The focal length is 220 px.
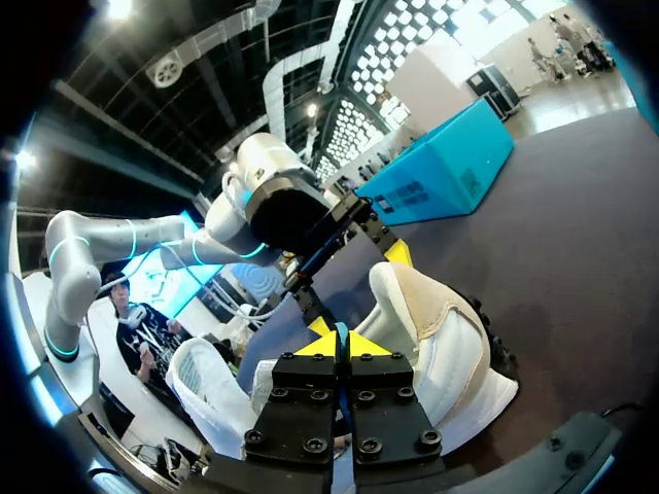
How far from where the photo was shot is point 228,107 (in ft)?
13.564

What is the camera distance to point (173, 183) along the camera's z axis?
4376mm

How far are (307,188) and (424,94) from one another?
6152 mm

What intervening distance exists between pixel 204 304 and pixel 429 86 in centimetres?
749.0

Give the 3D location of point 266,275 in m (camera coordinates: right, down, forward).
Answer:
(-1.186, 0.339, 3.145)

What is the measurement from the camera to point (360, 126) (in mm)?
6503

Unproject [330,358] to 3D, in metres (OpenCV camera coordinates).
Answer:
(-0.006, 0.045, 0.085)

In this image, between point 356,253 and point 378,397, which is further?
point 356,253

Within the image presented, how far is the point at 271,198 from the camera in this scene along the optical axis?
0.187 metres

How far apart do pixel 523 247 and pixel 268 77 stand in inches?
238.00

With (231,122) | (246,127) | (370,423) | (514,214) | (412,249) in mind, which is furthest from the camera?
(246,127)

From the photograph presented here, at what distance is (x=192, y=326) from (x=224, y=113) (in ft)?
17.052

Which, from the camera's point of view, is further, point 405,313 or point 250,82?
point 250,82

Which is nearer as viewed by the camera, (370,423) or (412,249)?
(370,423)

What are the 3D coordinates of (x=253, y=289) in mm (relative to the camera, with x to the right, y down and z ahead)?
(-1381, 560, 3086)

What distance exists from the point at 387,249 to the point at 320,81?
7.481m

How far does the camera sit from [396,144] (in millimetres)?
6224

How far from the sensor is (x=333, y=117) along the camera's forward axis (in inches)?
267.90

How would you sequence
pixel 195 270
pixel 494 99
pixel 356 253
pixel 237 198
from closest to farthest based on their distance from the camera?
pixel 237 198, pixel 356 253, pixel 195 270, pixel 494 99

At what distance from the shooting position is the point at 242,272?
303.8cm

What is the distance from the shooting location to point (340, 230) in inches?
8.93

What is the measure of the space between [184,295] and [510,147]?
2108mm

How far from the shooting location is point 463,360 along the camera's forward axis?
7.9 centimetres
